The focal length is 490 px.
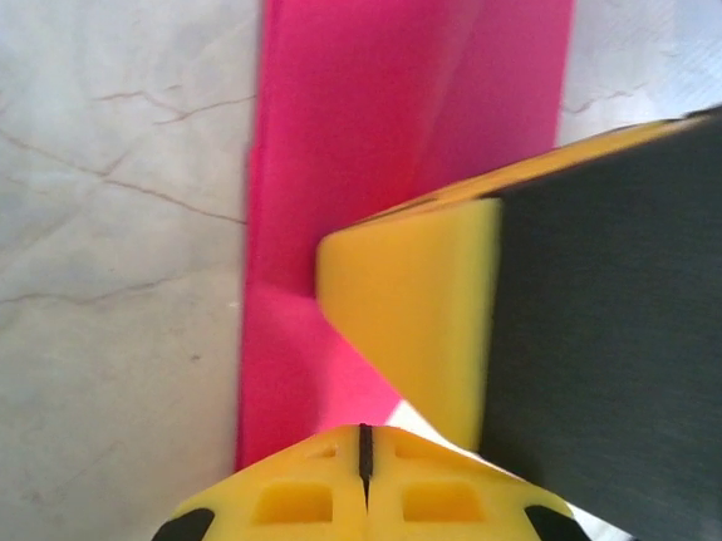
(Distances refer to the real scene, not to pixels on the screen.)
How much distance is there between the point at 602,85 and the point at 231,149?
0.130 m

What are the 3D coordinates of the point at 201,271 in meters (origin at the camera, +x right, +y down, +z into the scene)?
(-0.025, 0.000, 0.079)

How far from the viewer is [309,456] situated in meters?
0.077

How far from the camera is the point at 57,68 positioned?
0.061 meters

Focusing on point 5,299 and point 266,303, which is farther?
point 266,303

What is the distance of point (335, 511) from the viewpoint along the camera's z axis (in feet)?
0.203

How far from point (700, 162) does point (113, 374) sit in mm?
80

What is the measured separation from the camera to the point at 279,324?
0.090 m

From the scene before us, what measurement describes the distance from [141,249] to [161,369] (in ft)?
0.065

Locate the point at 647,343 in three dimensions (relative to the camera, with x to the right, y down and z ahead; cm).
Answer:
(3.3, 0.8, 5.5)

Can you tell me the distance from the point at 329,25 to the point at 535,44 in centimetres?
6.7

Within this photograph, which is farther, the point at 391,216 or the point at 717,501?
the point at 391,216

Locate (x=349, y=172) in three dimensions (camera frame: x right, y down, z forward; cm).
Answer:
(-0.2, -1.9, 9.4)

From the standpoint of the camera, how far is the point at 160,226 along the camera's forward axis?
0.073m

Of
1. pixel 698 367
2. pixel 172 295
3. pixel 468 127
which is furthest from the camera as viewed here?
pixel 468 127

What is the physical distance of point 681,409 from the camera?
5.5cm

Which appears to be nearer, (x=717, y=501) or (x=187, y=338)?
(x=717, y=501)

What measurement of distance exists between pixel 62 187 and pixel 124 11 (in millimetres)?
25

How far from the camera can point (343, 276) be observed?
83mm

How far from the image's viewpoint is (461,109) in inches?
4.42

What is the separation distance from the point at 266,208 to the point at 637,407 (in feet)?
0.201

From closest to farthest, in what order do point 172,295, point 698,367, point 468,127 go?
point 698,367 → point 172,295 → point 468,127

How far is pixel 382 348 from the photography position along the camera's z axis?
7.6 centimetres
